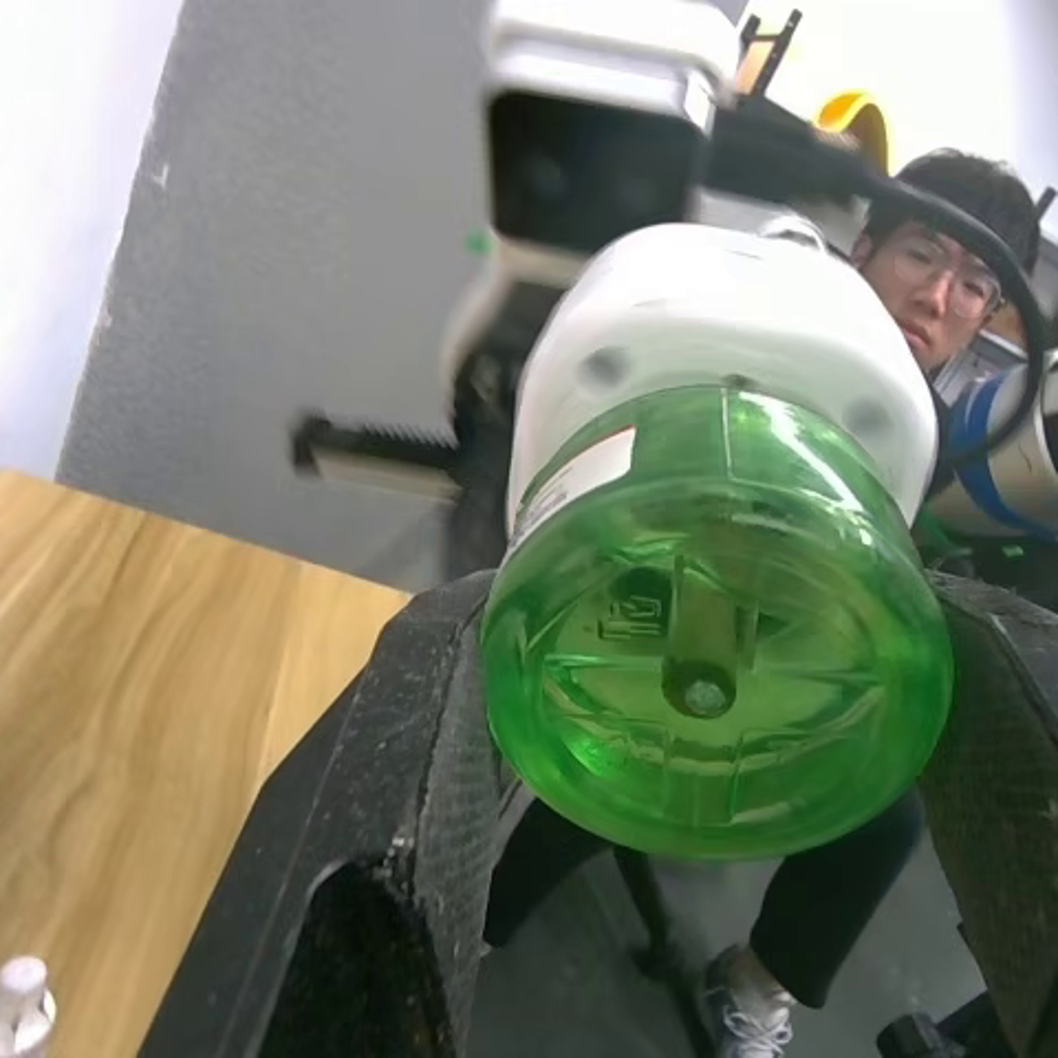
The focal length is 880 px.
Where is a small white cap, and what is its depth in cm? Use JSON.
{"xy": [5, 1023], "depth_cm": 26.2}
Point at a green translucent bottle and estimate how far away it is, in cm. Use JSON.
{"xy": [721, 662], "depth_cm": 8.1}
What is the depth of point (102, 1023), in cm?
29.3
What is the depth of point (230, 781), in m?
0.407
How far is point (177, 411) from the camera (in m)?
0.738
